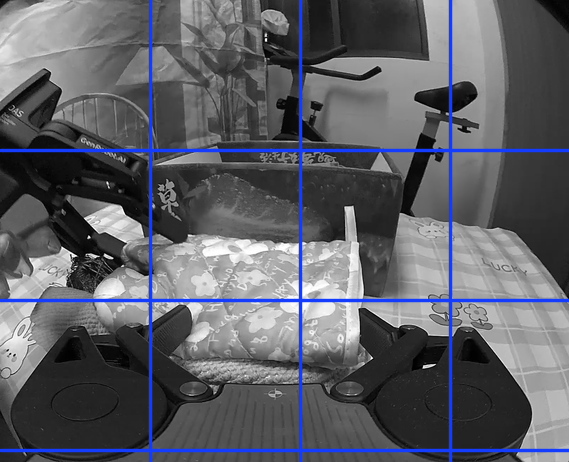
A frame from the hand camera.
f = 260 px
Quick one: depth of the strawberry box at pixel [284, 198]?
24.4 centimetres.
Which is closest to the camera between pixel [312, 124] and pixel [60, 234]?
Pixel [60, 234].
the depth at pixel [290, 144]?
43.5 centimetres.
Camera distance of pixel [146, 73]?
58.3 centimetres.
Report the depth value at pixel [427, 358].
7.3 centimetres.
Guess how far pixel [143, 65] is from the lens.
56.3 centimetres.
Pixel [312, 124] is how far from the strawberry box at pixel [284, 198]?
95.1 centimetres.
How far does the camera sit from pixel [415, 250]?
34.2 centimetres.
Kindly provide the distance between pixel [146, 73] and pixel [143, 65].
2.9 centimetres.
